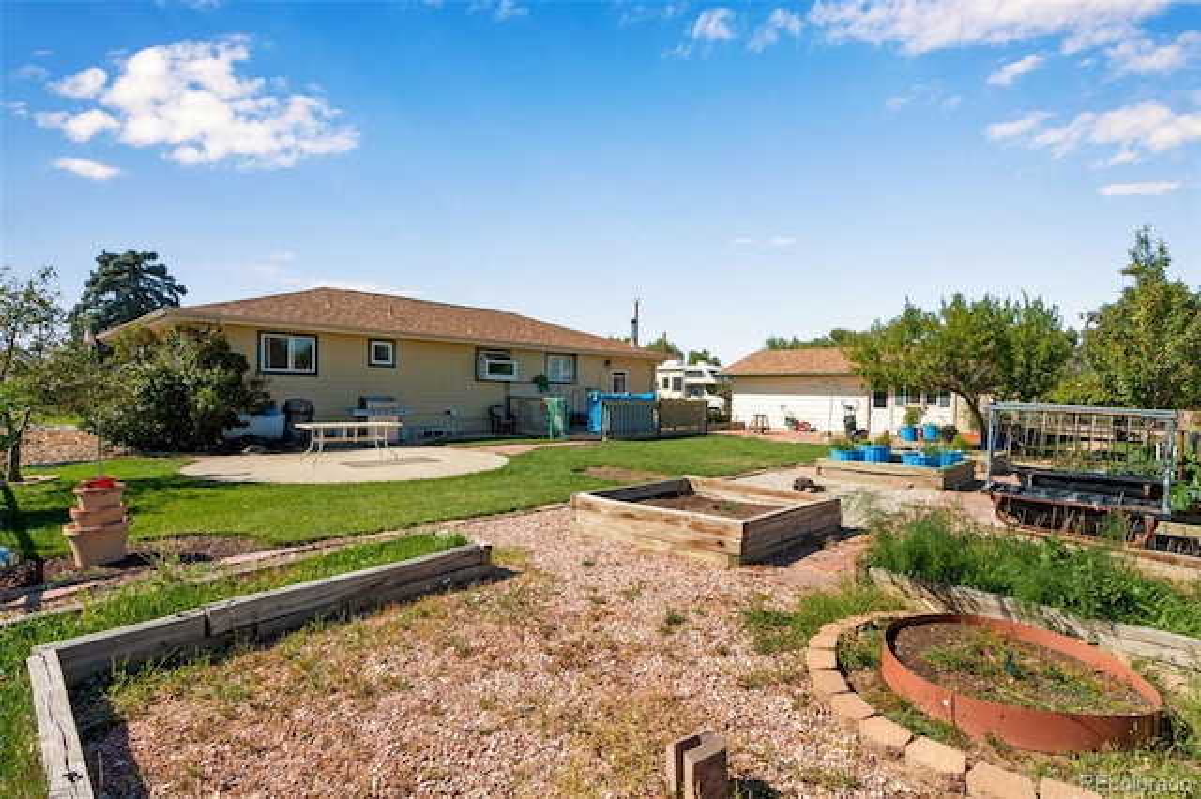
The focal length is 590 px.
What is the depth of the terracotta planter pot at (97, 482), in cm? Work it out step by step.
Edge pixels: (81, 482), (117, 482)
Actual size ≈ 30.1 cm
Size in the image = 117 − 81 = 36 px
Depth = focal length × actual size ÷ size in the image = 590 × 30.1 ÷ 36 = 493.3 cm
